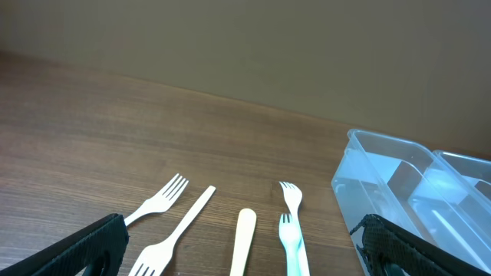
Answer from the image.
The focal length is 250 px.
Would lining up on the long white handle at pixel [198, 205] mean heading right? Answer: No.
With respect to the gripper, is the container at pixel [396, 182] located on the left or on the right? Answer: right
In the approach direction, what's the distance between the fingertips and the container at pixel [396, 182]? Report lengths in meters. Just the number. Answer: 0.269
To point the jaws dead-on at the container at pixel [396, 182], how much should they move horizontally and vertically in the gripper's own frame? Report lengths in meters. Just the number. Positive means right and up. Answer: 0.252, -0.176
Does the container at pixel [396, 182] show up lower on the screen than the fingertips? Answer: No.
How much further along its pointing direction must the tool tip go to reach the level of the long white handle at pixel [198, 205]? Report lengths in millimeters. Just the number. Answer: 173
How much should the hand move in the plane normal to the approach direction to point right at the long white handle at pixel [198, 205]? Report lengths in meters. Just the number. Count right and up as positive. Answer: -0.060, -0.141
